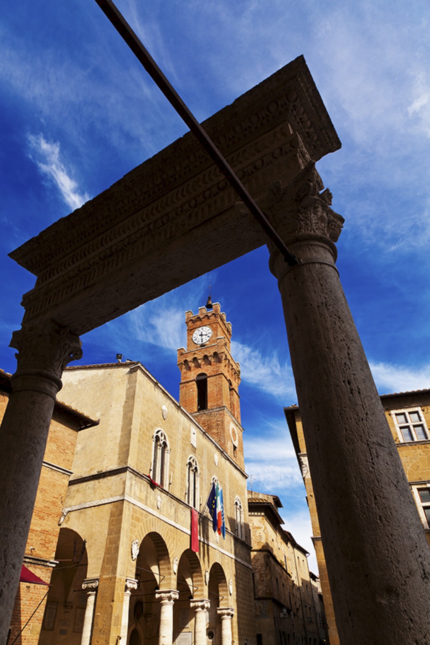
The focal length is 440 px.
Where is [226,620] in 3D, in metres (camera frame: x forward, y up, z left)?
(18.41, -12.47, -0.47)

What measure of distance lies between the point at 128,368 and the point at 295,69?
527 inches

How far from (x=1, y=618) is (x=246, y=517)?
22.6 m

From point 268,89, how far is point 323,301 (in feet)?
7.19

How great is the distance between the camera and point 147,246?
4.54 m

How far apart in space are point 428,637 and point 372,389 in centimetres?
126

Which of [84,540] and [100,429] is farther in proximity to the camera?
[100,429]

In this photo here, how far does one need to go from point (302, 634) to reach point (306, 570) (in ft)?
40.6

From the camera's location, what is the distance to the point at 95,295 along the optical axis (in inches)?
185

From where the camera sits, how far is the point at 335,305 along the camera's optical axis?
10.1 ft

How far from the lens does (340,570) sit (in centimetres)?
218

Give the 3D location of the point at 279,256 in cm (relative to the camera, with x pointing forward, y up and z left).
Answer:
(352, 53, -51)

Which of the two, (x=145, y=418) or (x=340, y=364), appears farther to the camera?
(x=145, y=418)

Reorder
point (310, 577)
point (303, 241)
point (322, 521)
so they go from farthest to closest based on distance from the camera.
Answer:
point (310, 577) > point (303, 241) > point (322, 521)

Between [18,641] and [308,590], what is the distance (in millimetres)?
45070

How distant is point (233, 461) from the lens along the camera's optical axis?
24.0 m

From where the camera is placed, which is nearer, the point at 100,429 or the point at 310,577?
the point at 100,429

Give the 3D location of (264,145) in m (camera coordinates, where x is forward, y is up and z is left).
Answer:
(4.08, 1.65, -0.46)

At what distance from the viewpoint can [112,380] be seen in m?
16.1

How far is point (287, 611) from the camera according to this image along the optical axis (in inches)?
1158

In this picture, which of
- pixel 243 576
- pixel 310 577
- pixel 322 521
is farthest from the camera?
pixel 310 577

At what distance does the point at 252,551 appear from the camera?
28203mm

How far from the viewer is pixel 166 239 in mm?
4414
